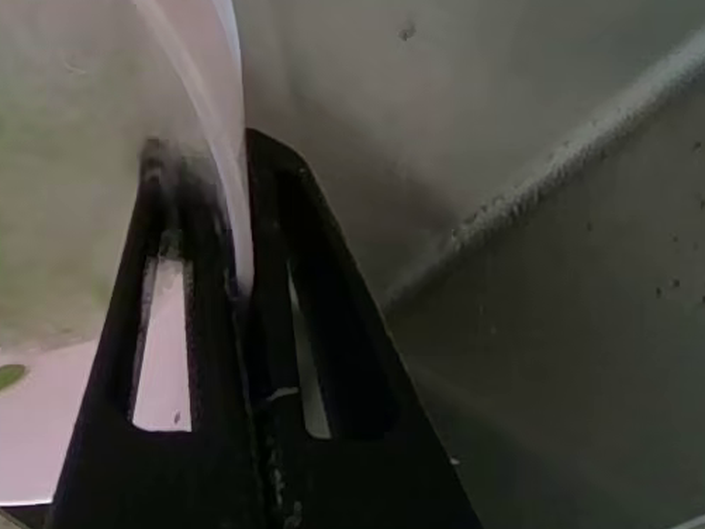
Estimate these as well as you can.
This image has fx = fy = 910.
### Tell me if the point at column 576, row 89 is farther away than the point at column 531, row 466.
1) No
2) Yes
2) Yes

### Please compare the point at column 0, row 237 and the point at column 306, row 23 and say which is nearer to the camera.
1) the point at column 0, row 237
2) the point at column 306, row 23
1) the point at column 0, row 237

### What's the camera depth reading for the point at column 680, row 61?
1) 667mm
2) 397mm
2) 397mm

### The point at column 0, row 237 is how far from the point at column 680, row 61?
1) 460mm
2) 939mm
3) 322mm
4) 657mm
3) 322mm

